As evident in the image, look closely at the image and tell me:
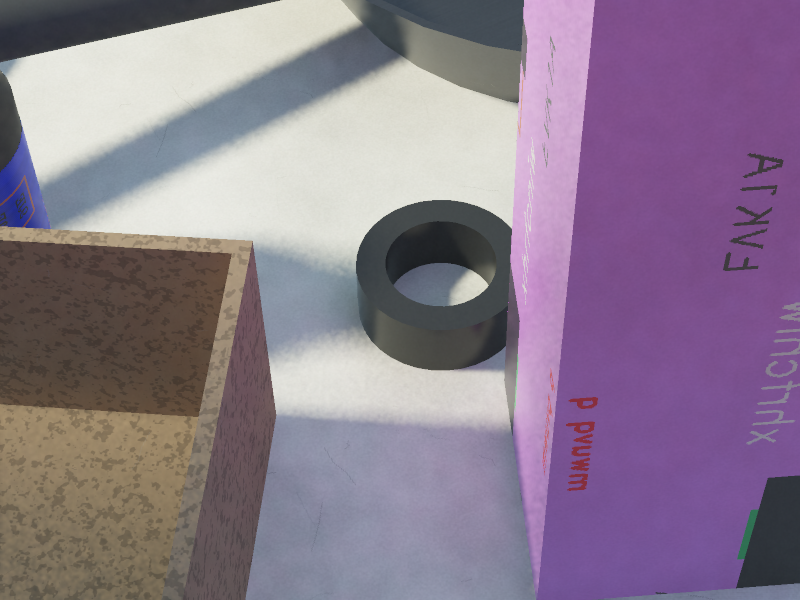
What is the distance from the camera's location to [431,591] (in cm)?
42.5

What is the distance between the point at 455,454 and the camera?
45.1 centimetres

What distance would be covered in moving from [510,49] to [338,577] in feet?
0.55

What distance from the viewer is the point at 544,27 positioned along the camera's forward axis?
0.33 meters

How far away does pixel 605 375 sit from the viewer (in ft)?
1.13

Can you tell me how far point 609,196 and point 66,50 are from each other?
12.02 inches

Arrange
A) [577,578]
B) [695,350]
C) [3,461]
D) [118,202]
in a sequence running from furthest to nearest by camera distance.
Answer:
1. [118,202]
2. [3,461]
3. [577,578]
4. [695,350]

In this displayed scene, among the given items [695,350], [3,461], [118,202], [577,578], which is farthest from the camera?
[118,202]

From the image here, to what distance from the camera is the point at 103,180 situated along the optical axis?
0.52 metres

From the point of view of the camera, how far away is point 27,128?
1.751 feet

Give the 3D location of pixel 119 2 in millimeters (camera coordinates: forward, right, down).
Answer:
(494, -85, -90)

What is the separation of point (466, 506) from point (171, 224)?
136mm

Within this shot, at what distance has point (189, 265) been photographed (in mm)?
405

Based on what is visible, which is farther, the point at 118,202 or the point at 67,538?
the point at 118,202

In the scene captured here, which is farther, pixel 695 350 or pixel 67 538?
pixel 67 538

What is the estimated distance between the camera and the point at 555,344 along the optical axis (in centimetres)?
34.5

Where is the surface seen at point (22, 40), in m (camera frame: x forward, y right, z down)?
(0.483, -0.112, -0.077)

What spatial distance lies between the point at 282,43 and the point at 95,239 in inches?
6.83

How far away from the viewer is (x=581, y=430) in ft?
1.18

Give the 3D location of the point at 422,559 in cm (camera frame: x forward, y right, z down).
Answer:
(43.0, 0.6, 6.8)

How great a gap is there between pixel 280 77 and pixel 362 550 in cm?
18.4

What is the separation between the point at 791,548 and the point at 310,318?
155 millimetres

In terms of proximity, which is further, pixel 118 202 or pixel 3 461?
pixel 118 202
